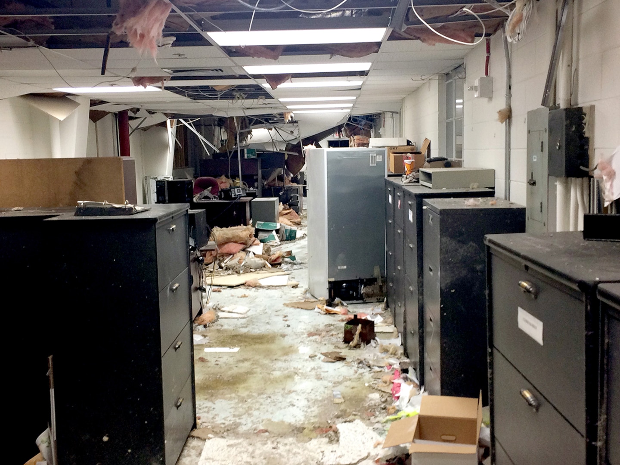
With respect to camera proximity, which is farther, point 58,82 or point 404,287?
point 58,82

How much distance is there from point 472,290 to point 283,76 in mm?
3027

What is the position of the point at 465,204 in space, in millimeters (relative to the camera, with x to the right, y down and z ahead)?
(814, -145, 2885)

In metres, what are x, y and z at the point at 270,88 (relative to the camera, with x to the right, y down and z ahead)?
(-0.43, -1.55, 5.95)

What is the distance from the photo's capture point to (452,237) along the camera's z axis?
275 cm

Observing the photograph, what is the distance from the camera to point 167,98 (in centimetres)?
672

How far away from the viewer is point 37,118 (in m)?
6.06

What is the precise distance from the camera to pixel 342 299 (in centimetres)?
542

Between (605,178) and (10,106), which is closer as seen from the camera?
(605,178)

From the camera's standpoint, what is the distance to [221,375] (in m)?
3.77

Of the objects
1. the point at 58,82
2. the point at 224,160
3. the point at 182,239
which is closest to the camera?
the point at 182,239

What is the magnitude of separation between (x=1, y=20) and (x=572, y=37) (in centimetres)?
289

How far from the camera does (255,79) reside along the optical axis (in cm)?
524

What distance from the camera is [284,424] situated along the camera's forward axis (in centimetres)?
304

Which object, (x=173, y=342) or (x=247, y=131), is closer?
(x=173, y=342)

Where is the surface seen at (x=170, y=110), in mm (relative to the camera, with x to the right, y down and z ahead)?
(-2165, -1884, 8547)

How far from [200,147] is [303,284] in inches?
294

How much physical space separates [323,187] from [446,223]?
2.51 m

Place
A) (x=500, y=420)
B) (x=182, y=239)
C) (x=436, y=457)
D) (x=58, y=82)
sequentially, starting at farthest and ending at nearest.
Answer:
(x=58, y=82) > (x=182, y=239) > (x=436, y=457) > (x=500, y=420)

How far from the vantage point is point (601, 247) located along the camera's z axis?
1.54 m

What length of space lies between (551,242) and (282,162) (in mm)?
10499

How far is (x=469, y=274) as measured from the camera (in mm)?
2781

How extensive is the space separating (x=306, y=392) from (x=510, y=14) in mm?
2418
